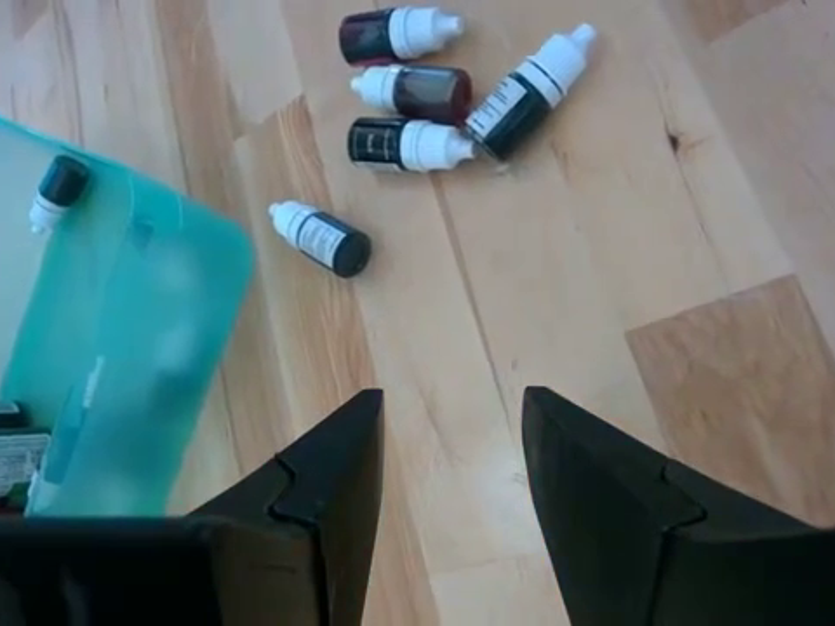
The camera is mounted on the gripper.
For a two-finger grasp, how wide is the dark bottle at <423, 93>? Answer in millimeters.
17 millimeters.
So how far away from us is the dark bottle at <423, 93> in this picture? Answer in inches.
7.8 inches.
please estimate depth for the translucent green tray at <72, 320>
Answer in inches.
12.4 inches.
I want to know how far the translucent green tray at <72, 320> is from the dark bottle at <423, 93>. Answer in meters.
0.241 meters.
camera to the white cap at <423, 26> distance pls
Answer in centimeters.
20.3 centimeters.
